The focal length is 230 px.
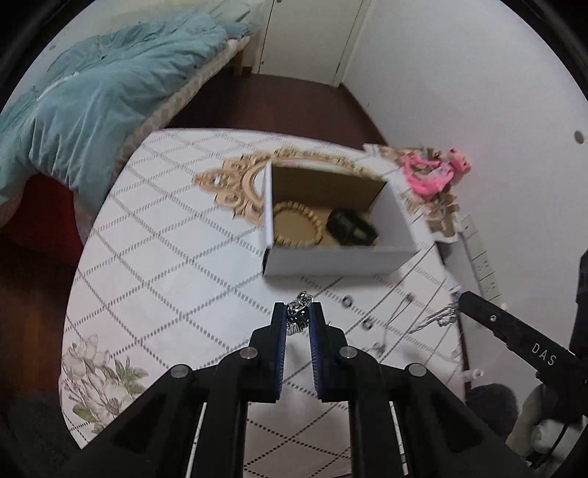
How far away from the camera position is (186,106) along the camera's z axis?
1205 millimetres

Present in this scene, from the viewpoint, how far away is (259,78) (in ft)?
5.605

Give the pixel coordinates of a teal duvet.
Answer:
(92, 103)

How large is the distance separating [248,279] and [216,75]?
7.575ft

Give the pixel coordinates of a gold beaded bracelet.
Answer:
(296, 228)

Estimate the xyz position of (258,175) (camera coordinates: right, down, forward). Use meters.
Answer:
(-0.060, -0.120, 0.347)

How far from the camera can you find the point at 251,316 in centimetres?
23.7

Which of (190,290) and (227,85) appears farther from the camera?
(227,85)

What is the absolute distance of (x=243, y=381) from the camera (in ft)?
0.205

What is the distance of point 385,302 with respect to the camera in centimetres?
28.2

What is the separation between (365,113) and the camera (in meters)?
1.547

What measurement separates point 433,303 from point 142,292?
402 millimetres

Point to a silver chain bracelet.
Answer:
(299, 313)

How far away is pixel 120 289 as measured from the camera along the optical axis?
208mm

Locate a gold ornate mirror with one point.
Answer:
(235, 184)

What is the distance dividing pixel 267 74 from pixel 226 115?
113.5 centimetres

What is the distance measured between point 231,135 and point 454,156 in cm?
83.9

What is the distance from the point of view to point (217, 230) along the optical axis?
280 millimetres

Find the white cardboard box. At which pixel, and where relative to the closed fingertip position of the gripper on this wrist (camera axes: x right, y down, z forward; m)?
(331, 259), offset (0.037, -0.025, 0.105)

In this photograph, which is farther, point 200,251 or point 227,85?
point 227,85

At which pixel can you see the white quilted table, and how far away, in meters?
(165,257), 0.244 meters

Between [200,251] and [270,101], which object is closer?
[200,251]

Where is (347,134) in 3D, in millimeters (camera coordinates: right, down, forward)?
(353, -796, 1391)
